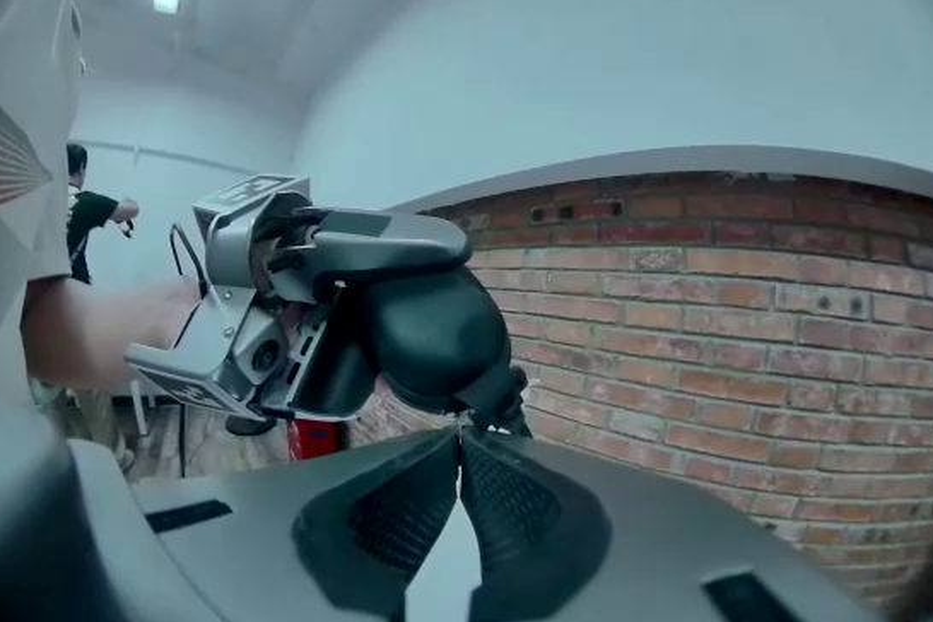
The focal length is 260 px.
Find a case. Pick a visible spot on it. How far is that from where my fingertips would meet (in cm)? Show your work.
Where the fingertips would meet: at (446, 422), depth ≈ 10.7 cm
Case: at (431, 337), depth ≈ 11.2 cm
Ahead = object depth − fingertip depth = 11.2 − 10.7 = 0.5 cm
Right of the fingertips ≈ -0.7 cm
Down from the fingertips ≈ -3.7 cm
Total distance = √(ahead² + right² + down²) = √(0.5² + (-0.7)² + (-3.7)²) = 3.8 cm
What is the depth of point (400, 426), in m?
0.95
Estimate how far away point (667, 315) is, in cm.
44.1
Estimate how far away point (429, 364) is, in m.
0.11
